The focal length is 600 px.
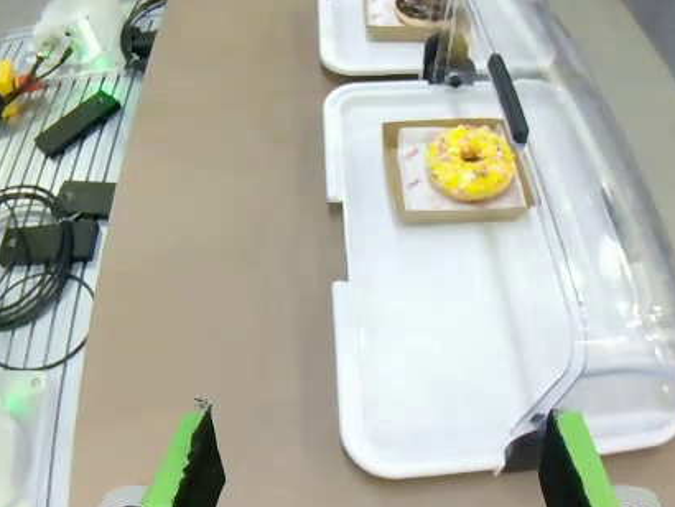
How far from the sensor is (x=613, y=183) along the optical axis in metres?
0.40

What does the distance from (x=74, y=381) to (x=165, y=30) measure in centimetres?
51.9

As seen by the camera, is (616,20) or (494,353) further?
(616,20)

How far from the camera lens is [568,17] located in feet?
7.79

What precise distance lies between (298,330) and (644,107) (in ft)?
6.59

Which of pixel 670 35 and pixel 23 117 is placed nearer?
pixel 23 117

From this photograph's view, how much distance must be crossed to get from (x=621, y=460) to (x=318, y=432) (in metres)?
0.26

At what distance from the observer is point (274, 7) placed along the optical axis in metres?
0.85

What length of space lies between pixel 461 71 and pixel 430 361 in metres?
0.35

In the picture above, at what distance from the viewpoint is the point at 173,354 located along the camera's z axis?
1.738 ft

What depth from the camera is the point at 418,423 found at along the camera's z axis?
47.9 centimetres

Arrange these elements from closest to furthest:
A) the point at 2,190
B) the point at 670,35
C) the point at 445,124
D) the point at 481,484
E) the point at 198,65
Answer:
the point at 481,484, the point at 445,124, the point at 198,65, the point at 2,190, the point at 670,35

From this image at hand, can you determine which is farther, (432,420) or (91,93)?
(91,93)

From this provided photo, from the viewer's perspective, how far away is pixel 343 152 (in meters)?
0.63

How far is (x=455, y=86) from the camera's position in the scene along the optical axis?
2.223ft

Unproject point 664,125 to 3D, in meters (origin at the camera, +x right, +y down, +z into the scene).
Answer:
(1.216, -0.482, 1.969)

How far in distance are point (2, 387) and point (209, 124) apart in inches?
16.54

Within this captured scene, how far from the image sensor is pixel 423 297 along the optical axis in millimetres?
550

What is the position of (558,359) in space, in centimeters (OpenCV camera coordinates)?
(20.0, 9.6, 50.9)

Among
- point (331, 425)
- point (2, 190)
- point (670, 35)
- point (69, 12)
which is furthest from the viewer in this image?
point (670, 35)

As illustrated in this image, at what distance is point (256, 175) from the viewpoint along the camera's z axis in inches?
25.63

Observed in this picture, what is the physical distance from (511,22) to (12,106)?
86.5cm

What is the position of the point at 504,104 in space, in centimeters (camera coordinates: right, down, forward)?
(12.2, -11.0, 41.7)
